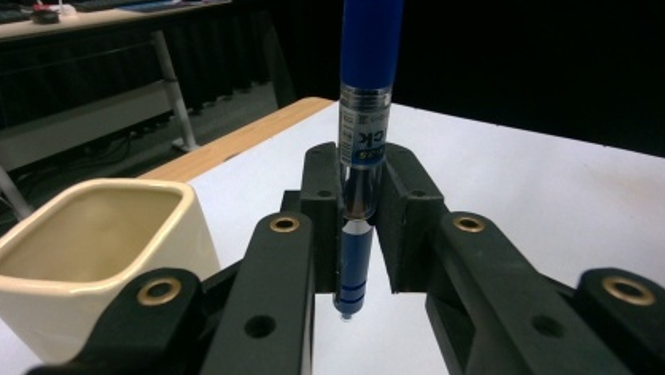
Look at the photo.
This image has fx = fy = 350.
* **more distant of the surface at [233, 37] / the cup at [97, 251]:** The surface at [233, 37].
* **farthest of the blue pen at [365, 116] and the surface at [252, 23]:** The surface at [252, 23].
* **the surface at [355, 83]/the surface at [416, 310] closer to camera:** The surface at [355, 83].
* **measured depth of the surface at [35, 75]:** 154 cm.
* **the surface at [361, 166] camera distance:** 8 cm.
